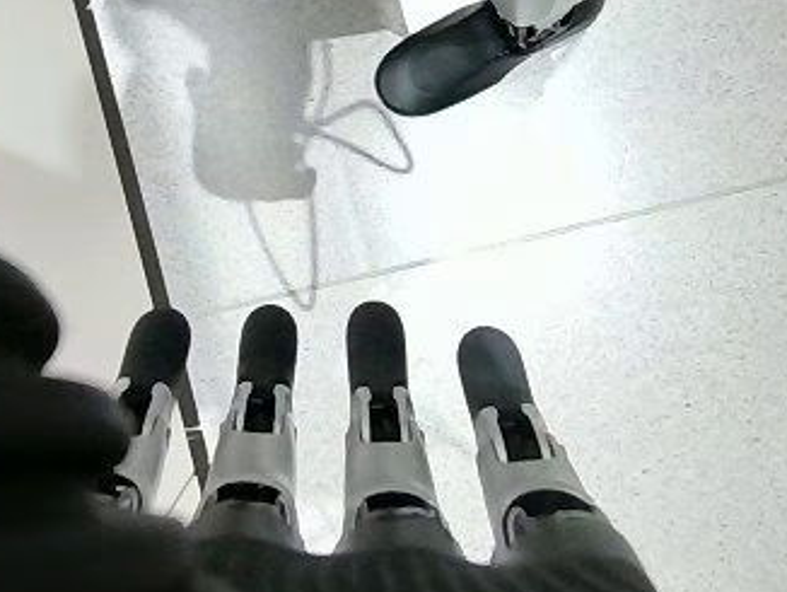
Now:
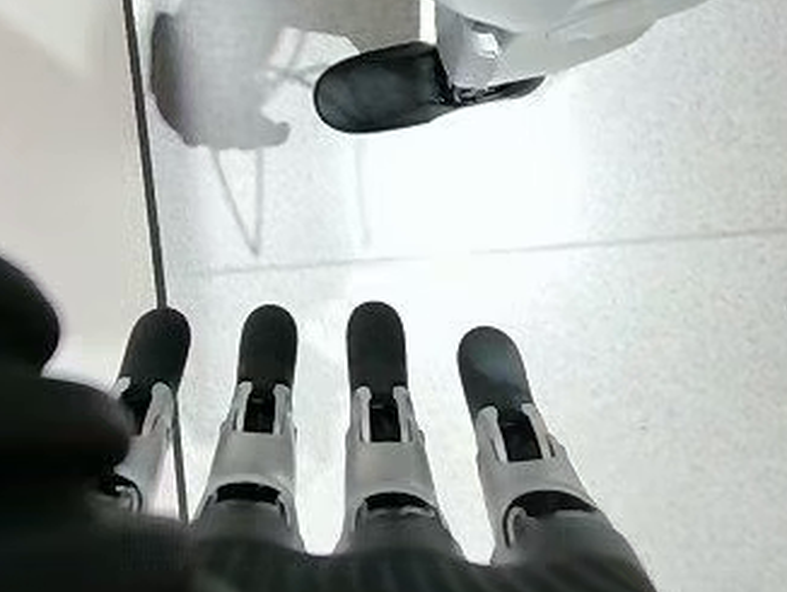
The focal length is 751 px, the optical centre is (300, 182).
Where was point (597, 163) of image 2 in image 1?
[589, 138]
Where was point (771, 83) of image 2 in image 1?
[753, 29]
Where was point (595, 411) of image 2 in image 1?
[633, 394]
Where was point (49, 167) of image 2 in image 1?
[16, 219]
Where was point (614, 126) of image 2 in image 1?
[599, 98]
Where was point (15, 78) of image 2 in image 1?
out of view
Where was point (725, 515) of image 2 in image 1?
out of view
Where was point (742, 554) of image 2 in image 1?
out of view
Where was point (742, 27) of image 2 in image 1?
out of view
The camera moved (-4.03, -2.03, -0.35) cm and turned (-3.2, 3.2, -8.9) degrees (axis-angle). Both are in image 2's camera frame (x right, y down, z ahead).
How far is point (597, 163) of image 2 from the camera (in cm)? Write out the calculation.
Match in image 1: (589, 138)
Lens distortion: small
Corrected for the turn = (589, 138) rotated by (3.2, -3.2, 8.9) degrees = (549, 139)
Shift in x = 549 - 597 = -48 px
Pixels from centre = 549 - 300 = 249 px
Depth = (focal length × move right - pixels from centre × move ahead) / shift = (751 × (-4.03) - 249 × (-0.35)) / (-48) = (-3026.53 - (-87.15)) / (-48) = -2939.38 / (-48) = 61.2 cm
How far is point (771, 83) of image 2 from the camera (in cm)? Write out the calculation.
Match in image 1: (753, 29)
Lens distortion: too large to triangulate
Depth ≈ 61.2 cm
